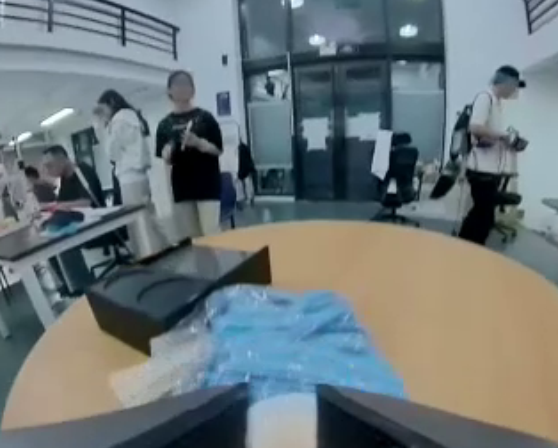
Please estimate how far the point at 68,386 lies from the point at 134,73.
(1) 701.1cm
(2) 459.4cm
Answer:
2
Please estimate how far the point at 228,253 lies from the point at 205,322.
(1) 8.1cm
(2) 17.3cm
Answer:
2
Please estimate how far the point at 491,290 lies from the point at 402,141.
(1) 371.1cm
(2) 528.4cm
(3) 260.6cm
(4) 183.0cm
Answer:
3
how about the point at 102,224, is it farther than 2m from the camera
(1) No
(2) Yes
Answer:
1
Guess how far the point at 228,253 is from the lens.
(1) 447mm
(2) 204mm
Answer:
1
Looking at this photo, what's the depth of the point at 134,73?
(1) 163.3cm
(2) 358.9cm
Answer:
2
